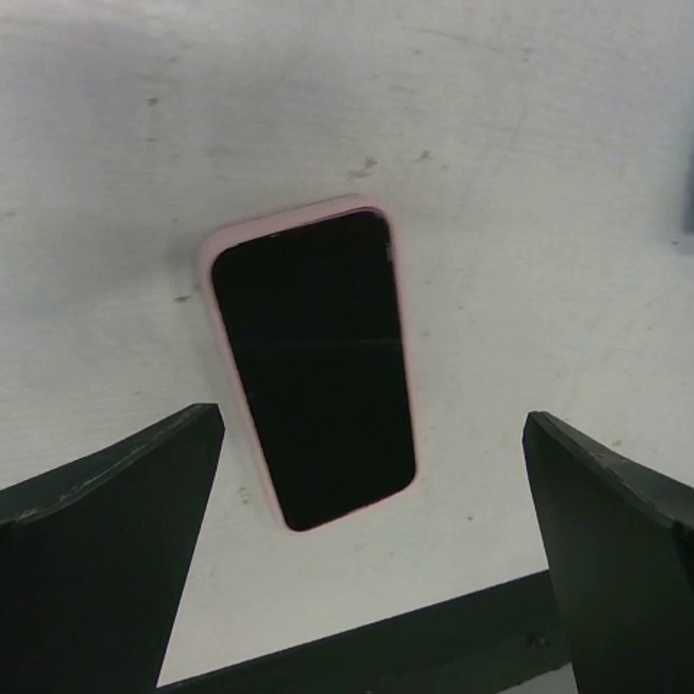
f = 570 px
**whats the distance to the pink case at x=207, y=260 from the gripper fingers
(A) 39 centimeters
(B) 19 centimeters
(C) 9 centimeters**
(C) 9 centimeters

**What lateral correction lines the TCP up with the glossy black pane?
(A) left 3 centimeters
(B) right 3 centimeters**
(A) left 3 centimeters

